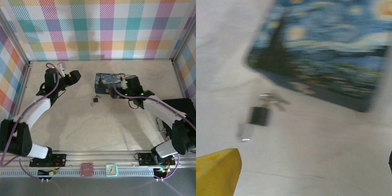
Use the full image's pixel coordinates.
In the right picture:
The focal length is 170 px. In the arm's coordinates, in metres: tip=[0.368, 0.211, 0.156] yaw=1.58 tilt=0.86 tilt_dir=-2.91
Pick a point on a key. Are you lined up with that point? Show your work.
Key: at (274, 101)
Going straight down, the gripper lands at: (343, 158)
Offset right in the image ≈ -0.104 m
Offset up in the image ≈ 0.089 m
Image right, in the arm's axes = (cos(yaw), sin(yaw)) = (cos(1.58), sin(1.58)) = (-0.009, 1.000)
Image up, in the arm's axes = (-sin(yaw), cos(yaw)) = (-1.000, -0.009)
Move = offset right * image right + offset up * image up = -0.104 * (-0.009, 1.000) + 0.089 * (-1.000, -0.009) = (-0.088, -0.105) m
Goal = tip + move = (0.368, 0.211) + (-0.088, -0.105) = (0.280, 0.106) m
Distance to move = sqrt((-0.088)^2 + (-0.105)^2) = 0.137 m
Lined up (within 0.02 m)? 0.137 >= 0.02, so no
